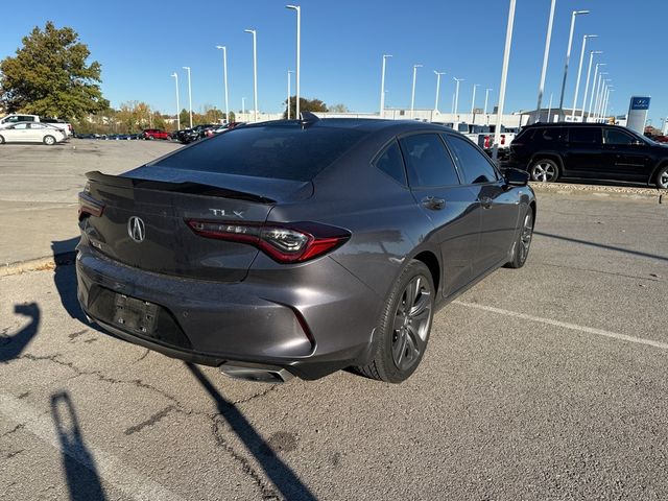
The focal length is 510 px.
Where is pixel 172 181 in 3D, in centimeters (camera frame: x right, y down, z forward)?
(-86, -37, 270)

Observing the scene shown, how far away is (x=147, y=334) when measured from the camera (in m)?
2.61

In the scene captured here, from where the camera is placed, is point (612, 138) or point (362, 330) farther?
point (612, 138)

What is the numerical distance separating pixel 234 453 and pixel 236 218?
44.9 inches

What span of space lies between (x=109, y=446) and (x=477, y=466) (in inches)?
70.3

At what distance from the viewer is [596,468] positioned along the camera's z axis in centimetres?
238

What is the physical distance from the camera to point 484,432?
2643 mm

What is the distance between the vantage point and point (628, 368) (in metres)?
3.37

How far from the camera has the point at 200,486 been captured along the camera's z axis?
2227mm

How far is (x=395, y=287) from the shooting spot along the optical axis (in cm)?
280

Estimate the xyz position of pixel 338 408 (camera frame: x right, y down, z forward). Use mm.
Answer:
(27, 894, 2863)

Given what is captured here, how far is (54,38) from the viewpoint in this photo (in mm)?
50438

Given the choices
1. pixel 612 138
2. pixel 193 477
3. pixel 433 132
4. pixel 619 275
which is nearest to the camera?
pixel 193 477

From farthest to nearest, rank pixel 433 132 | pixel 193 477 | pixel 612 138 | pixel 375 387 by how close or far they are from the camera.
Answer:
pixel 612 138, pixel 433 132, pixel 375 387, pixel 193 477

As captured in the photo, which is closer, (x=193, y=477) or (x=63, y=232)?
(x=193, y=477)

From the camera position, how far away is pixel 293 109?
74938 mm

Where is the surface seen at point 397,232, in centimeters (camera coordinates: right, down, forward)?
(36, -10, 286)

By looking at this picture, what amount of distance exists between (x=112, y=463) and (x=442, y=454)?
1563mm

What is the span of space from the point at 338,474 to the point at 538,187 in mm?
12677

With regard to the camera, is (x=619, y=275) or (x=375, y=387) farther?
(x=619, y=275)

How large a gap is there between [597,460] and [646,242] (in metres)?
6.24

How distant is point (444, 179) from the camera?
374cm

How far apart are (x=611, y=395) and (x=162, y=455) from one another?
256cm
